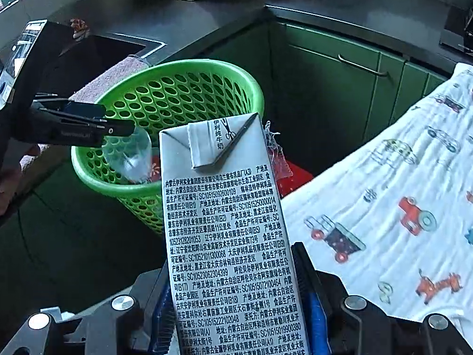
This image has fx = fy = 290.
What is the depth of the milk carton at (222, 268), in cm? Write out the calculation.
True size: about 3.8 cm
Opposite edges: (170, 278), (292, 256)
Size in pixels = sqrt((292 - 170)^2 + (278 - 256)^2) = 124 px
Depth = focal length * true size / size in pixels = 290 * 3.8 / 124 = 8.9 cm
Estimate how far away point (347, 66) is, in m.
0.633
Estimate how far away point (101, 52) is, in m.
0.762
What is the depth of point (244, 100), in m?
0.412
